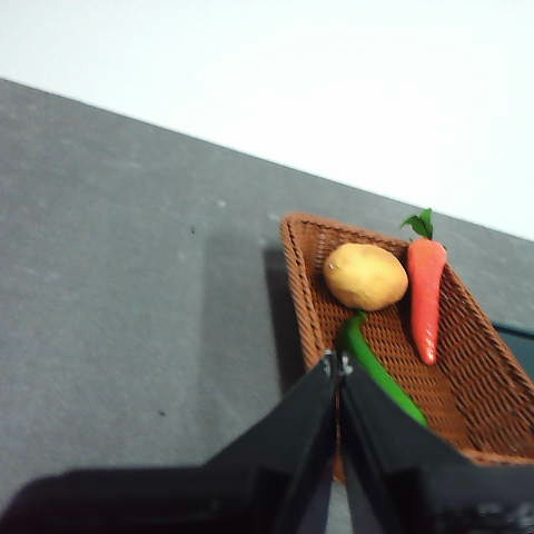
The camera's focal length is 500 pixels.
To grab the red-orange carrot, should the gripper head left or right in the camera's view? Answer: right
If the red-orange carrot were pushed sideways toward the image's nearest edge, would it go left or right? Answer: right
